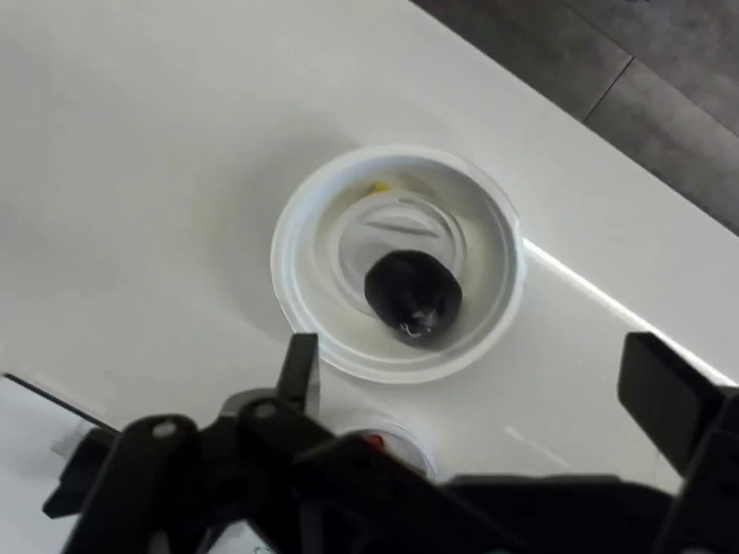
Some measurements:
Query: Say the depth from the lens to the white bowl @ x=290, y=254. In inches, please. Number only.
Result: 13.6
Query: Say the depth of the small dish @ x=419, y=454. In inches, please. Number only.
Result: 16.7
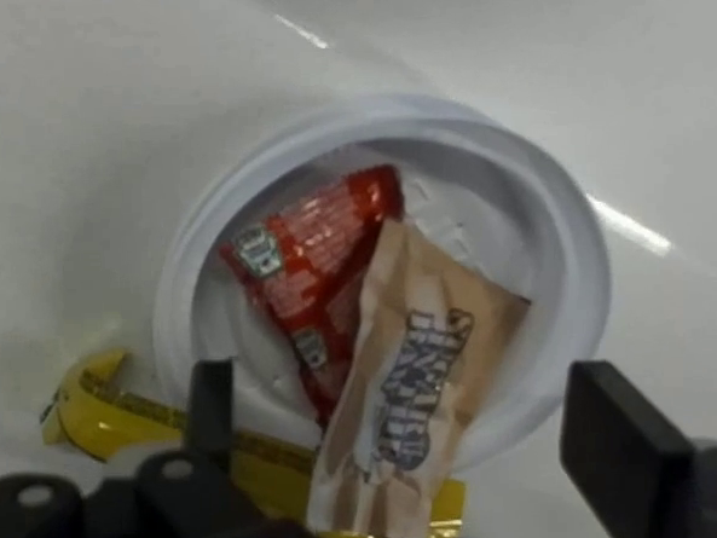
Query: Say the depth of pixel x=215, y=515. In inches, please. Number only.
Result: 4.2
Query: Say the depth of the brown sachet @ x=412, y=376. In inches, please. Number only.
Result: 7.1
